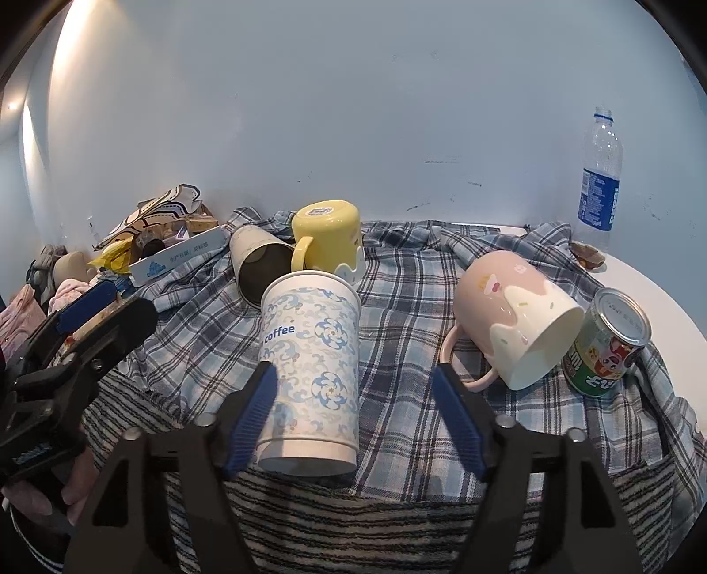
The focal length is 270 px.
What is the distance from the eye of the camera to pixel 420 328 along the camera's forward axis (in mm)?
246

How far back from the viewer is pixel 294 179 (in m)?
0.48

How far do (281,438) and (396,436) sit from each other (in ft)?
0.28

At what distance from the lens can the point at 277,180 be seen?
1.619 ft

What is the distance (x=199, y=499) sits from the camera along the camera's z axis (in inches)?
1.65

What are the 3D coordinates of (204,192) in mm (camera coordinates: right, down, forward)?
(-356, -246, 548)

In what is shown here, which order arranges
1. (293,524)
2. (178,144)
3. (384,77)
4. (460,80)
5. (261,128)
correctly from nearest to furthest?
(293,524) → (460,80) → (384,77) → (261,128) → (178,144)

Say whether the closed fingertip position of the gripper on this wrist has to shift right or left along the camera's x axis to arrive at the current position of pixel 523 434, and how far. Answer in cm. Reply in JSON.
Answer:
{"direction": "right", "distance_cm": 5.1}

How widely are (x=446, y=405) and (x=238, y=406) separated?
77 mm

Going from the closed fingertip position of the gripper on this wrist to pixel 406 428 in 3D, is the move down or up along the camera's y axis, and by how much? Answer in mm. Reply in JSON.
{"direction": "down", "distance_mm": 58}

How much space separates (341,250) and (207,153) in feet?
1.46

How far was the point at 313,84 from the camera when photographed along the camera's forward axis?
1.182 feet

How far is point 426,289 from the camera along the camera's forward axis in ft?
1.00

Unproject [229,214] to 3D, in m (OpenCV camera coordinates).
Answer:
(-0.286, -0.187, 0.569)

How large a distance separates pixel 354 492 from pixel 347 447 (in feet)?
0.15

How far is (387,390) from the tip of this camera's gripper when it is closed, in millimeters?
90

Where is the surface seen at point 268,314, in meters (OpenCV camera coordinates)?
(-0.061, 0.014, 0.190)

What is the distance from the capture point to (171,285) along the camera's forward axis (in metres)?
0.35

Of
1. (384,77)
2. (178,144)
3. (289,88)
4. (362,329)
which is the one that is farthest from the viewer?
(178,144)

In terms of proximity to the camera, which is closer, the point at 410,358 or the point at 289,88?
the point at 410,358

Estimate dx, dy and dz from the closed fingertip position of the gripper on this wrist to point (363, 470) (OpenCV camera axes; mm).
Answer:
(6, 81, 26)

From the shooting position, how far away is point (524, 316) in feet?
0.49

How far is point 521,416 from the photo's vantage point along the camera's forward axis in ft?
0.52

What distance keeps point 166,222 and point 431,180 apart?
0.50 m

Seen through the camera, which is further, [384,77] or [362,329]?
[384,77]

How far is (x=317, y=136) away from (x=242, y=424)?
1.554ft

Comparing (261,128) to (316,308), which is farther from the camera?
(261,128)
